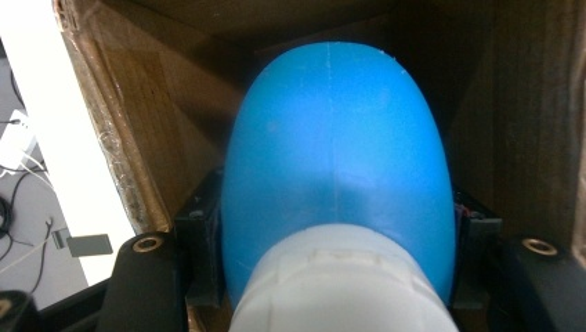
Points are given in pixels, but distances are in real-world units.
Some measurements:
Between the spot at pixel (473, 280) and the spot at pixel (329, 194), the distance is 4.2 centimetres.
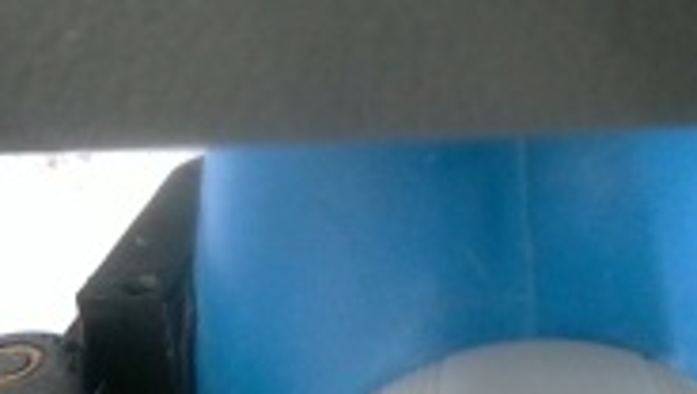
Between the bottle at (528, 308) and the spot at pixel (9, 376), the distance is 4.6 centimetres.
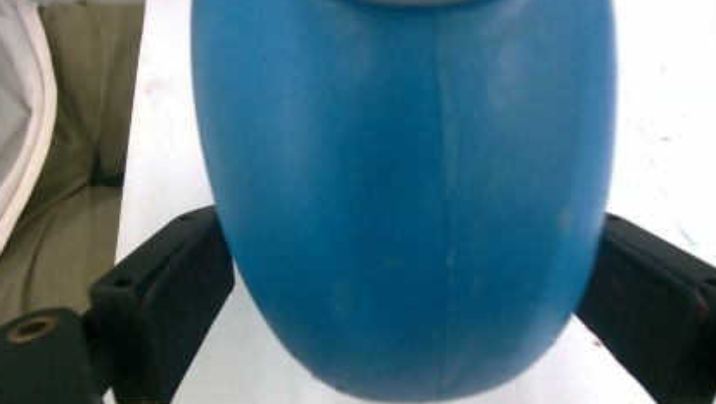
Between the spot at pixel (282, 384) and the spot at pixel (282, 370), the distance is 0.6 centimetres.
